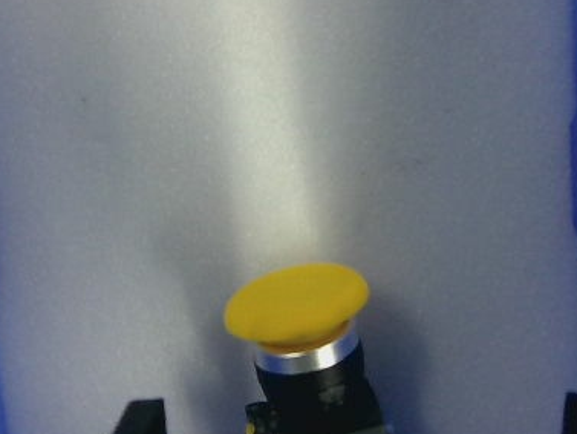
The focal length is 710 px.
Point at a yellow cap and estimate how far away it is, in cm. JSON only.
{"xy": [294, 309], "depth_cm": 18.6}
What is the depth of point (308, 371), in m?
0.182
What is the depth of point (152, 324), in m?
0.209
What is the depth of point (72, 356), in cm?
20.8
